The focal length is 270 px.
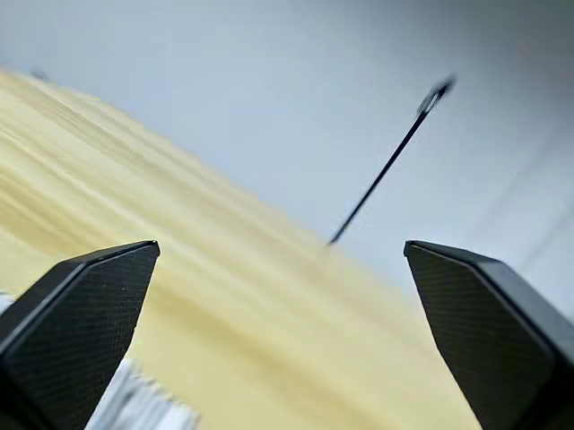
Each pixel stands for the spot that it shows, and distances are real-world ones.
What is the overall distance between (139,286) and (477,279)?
0.310ft

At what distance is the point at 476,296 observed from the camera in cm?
6.1

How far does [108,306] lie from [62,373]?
0.019 m

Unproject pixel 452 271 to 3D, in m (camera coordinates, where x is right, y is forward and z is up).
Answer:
(0.044, 0.071, -0.011)

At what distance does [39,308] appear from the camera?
0.052 m

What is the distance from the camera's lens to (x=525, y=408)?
4.9cm

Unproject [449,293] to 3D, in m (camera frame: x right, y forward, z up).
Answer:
(0.044, 0.073, -0.017)

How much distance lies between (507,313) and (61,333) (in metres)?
0.089

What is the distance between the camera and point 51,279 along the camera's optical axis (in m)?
0.059

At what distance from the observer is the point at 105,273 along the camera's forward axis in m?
0.070

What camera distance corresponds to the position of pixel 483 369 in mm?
60

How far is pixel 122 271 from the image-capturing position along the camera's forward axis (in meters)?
0.078

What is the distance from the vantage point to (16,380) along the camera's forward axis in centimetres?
4.4

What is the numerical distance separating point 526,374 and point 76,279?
0.302 ft

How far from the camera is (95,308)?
0.220 ft

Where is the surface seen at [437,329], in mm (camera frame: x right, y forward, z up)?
(45, 81, -29)

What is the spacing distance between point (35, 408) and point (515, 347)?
0.089m
